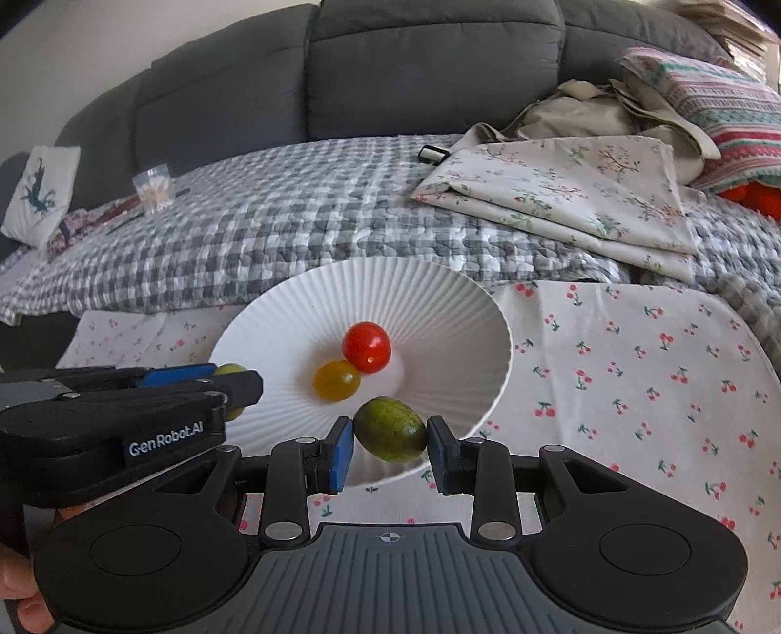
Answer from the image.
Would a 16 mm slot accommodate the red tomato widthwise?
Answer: Nope.
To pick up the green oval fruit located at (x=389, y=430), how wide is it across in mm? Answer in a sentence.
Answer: I'd say 29 mm.
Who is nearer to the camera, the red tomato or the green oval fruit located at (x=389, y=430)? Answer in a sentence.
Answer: The closer one is the green oval fruit.
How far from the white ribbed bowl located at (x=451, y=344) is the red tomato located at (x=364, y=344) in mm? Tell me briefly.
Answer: Around 61 mm.
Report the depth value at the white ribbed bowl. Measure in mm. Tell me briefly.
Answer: Maybe 255 mm.
